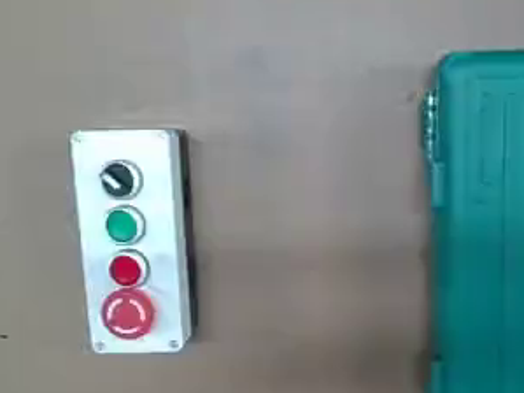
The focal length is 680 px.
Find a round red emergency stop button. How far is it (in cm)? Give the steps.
Location: (127, 309)
Endpoints: (102, 314), (155, 314)
Apparent size = 155 - 102 = 53 px
True size ≈ 3.8 cm
Distance = focal length * true size / apparent size = 680 * 3.8 / 53 = 48.8 cm
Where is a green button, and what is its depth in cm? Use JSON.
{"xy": [123, 221], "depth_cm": 49.8}
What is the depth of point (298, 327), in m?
0.594
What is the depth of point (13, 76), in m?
0.544
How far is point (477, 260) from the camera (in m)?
0.514
